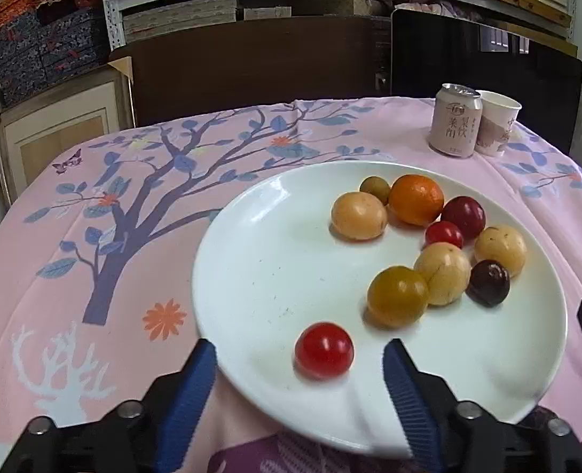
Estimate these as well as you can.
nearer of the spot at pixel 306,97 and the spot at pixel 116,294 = The spot at pixel 116,294.
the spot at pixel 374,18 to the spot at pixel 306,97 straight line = 38.1cm.
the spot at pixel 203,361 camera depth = 10.5cm.
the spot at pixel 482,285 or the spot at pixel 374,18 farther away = The spot at pixel 374,18.
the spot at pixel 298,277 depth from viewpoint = 22.7cm.
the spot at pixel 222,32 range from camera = 90.5cm.
